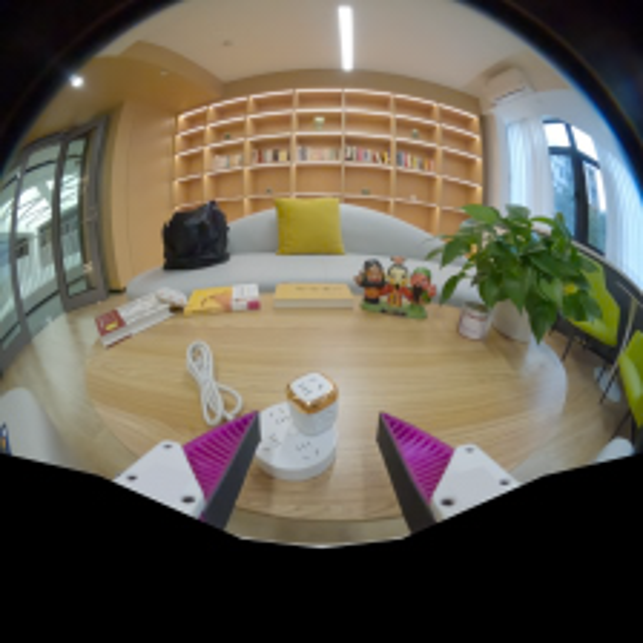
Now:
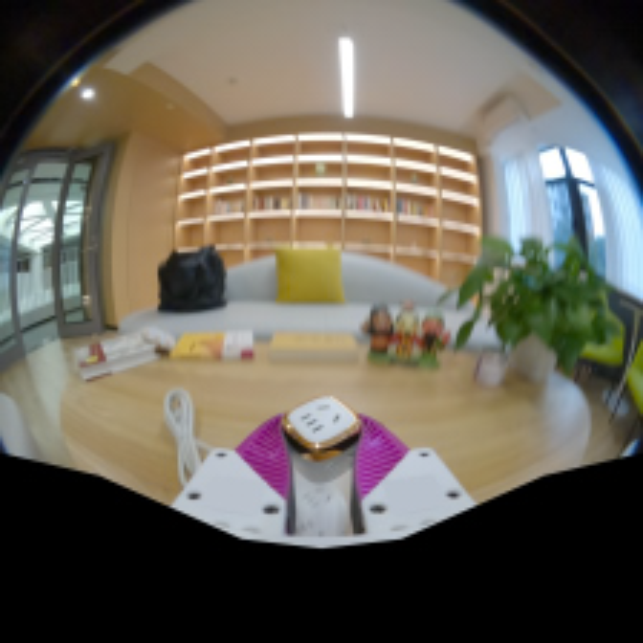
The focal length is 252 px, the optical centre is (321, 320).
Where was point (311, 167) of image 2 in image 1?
[310, 120]
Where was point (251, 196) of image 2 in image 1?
[249, 149]
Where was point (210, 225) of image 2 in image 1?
[209, 179]
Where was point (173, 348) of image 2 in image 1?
[186, 305]
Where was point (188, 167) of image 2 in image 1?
[184, 127]
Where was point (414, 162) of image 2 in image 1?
[415, 116]
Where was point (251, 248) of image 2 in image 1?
[250, 198]
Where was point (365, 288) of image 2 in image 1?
[364, 238]
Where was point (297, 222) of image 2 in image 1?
[296, 171]
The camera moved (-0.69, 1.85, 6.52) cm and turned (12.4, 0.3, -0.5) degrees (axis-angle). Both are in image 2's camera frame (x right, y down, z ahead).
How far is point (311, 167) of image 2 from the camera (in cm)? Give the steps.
Match in image 1: (310, 120)
Lens distortion: too large to triangulate
Depth ≈ 260.3 cm
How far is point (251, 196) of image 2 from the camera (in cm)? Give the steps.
Match in image 1: (249, 149)
Lens distortion: too large to triangulate
Depth ≈ 264.1 cm
